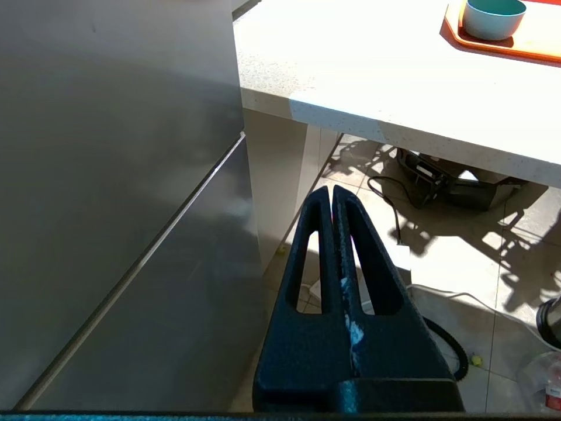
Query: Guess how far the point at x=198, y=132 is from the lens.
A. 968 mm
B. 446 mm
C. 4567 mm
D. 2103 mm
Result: B.
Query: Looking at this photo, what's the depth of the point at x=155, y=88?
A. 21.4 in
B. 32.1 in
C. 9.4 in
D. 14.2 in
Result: D.
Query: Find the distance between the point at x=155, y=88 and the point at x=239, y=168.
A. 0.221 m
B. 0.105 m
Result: A.
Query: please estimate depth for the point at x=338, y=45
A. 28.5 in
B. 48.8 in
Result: A.
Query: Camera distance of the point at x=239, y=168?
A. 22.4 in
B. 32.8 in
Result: A.
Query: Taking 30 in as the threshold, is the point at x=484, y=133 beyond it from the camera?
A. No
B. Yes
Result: A.
